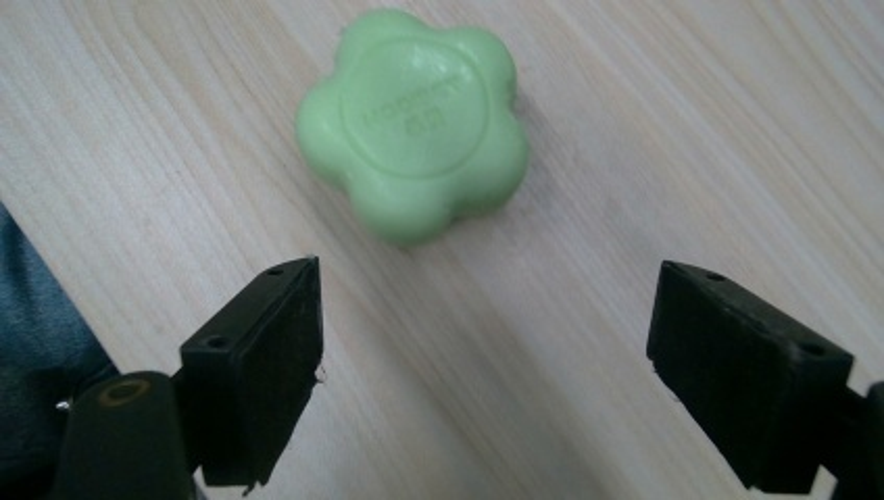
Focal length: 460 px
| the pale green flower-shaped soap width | 2.4 inches |
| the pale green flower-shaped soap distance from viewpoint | 4.6 inches |
